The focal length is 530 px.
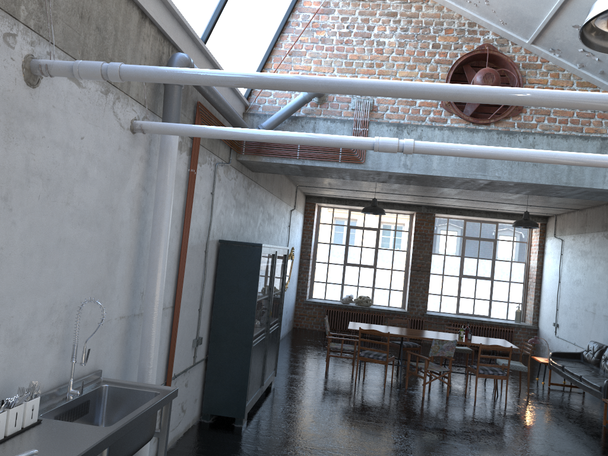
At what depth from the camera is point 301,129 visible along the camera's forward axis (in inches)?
284

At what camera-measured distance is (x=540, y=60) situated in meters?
7.00

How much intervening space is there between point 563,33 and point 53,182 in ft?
19.5

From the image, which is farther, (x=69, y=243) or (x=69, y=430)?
(x=69, y=243)

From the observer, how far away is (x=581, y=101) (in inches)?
98.6

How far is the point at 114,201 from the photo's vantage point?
395 centimetres

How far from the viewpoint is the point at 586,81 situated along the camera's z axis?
6915mm

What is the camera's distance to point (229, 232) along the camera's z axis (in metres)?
7.32

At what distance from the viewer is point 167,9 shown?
4502mm

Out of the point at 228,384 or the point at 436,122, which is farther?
the point at 436,122

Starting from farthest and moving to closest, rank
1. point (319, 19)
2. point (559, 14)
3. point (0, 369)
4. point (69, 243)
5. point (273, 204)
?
point (273, 204)
point (319, 19)
point (559, 14)
point (69, 243)
point (0, 369)

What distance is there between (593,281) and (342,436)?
7.64m

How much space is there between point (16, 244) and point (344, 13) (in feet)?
19.1

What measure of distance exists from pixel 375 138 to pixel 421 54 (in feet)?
12.7

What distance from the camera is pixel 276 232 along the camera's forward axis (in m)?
11.1

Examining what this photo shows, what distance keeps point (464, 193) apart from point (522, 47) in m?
5.12

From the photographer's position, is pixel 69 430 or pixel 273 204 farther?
pixel 273 204

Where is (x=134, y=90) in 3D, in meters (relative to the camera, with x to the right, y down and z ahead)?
(-1.32, -1.07, 4.11)

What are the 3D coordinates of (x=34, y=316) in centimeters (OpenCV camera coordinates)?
(-160, 52, 311)

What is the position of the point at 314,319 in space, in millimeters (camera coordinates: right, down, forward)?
(303, 2661, 15370)

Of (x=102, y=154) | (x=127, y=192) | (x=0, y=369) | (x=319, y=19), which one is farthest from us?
(x=319, y=19)

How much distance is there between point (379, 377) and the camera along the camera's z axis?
1006 cm

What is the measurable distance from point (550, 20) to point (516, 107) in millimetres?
1129
